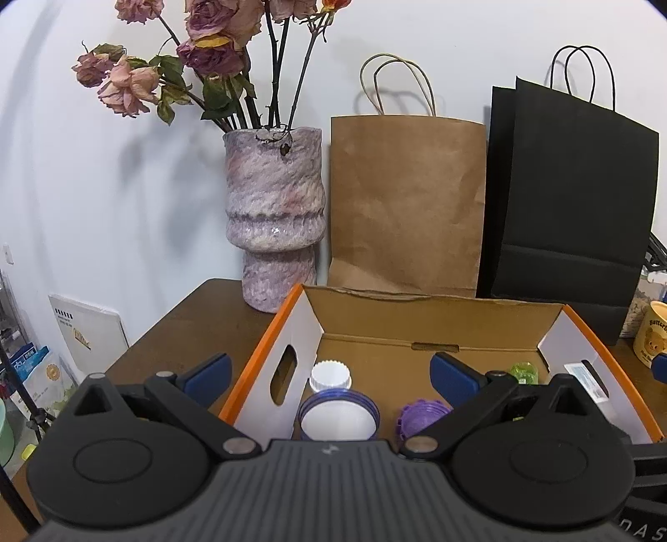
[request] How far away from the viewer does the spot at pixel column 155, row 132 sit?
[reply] Roughly 456mm from the viewpoint.
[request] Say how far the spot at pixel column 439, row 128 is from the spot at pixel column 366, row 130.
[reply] About 92mm, straight-line.
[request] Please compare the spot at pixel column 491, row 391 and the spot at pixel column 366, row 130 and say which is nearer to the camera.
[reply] Looks like the spot at pixel column 491, row 391.
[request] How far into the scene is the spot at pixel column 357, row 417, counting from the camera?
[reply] The depth is 246mm.
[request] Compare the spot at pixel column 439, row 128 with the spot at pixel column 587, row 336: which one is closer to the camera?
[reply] It's the spot at pixel column 587, row 336.
